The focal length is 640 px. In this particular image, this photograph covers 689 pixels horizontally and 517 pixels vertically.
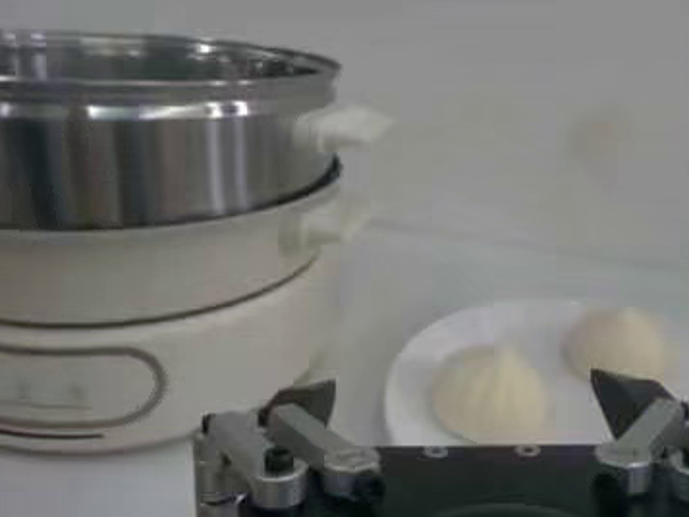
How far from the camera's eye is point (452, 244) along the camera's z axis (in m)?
0.738

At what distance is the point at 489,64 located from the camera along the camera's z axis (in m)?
0.689

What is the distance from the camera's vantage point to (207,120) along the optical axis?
1.130 feet

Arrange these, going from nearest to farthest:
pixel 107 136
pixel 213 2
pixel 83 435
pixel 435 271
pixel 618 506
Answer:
pixel 618 506 < pixel 107 136 < pixel 83 435 < pixel 435 271 < pixel 213 2

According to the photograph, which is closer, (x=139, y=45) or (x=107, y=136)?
(x=107, y=136)

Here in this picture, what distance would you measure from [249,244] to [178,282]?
45mm

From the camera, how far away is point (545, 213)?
727 millimetres

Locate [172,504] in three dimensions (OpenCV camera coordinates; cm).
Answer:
(-9.3, 13.6, 37.2)

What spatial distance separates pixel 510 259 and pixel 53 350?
0.485 meters

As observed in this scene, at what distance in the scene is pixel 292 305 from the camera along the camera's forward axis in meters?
0.432

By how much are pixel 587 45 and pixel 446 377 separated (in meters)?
0.423

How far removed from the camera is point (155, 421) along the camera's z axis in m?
0.401

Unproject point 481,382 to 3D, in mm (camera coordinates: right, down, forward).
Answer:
(92, 83, 418)

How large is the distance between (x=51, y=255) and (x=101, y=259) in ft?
0.076

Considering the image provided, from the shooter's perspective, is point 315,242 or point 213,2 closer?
point 315,242

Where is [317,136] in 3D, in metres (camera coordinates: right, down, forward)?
(-0.015, -0.072, 0.380)

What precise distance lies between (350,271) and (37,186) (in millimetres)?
370

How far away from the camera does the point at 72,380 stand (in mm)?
377

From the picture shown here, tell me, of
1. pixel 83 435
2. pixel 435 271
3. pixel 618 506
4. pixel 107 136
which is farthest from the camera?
pixel 435 271

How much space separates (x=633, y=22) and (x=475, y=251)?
0.989 ft

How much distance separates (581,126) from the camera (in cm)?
68.1

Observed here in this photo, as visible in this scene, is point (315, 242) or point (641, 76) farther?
point (641, 76)

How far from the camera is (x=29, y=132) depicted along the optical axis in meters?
0.318
